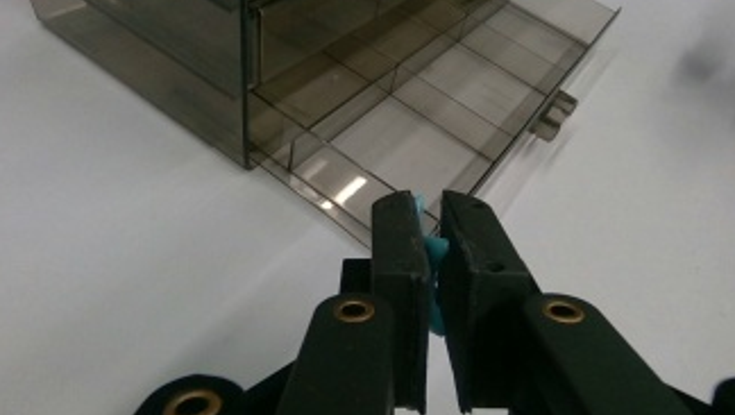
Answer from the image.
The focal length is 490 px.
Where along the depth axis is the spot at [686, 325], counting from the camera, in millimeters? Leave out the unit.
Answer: 193
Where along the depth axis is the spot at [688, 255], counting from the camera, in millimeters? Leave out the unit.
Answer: 217
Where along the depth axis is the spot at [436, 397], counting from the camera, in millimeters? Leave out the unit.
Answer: 158
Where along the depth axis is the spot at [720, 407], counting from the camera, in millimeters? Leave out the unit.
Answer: 55
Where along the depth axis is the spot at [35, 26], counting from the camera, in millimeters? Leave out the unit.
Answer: 229
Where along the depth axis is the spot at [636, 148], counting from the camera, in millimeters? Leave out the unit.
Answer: 257
